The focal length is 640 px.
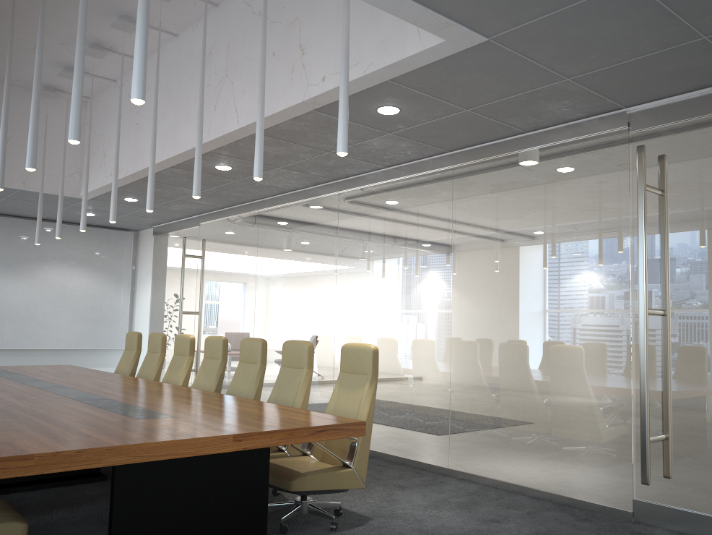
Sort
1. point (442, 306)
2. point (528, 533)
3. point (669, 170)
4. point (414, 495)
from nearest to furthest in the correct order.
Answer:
point (528, 533) → point (669, 170) → point (414, 495) → point (442, 306)

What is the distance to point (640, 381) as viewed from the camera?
202 inches

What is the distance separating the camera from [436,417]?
6.98 meters

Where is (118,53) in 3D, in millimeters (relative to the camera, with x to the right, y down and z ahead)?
(-3067, -2750, 8273)

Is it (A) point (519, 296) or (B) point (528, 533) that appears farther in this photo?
(A) point (519, 296)

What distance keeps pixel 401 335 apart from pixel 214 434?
4.02 m

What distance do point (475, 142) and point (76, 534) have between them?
16.6 feet

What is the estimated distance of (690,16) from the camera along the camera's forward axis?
13.0ft

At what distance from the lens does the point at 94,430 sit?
12.3 ft

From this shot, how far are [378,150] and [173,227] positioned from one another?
21.5 ft

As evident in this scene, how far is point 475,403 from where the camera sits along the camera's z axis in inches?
260

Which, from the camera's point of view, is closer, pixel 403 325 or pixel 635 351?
pixel 635 351

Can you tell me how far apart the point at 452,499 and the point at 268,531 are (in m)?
1.87

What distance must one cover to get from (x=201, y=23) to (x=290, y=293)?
3812mm

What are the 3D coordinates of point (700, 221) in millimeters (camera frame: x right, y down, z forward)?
(2746, -366, 5106)

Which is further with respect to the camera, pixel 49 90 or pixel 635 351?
pixel 49 90

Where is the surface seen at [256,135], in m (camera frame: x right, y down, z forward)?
(-0.75, -1.00, 4.85)

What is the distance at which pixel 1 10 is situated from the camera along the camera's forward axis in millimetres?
7242

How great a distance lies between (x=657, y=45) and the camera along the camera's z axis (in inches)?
172

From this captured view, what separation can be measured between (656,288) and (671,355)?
0.56m

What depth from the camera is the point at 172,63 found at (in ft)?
25.5

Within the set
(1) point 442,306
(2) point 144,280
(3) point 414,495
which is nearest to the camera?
(3) point 414,495

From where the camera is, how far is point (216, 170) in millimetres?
8225
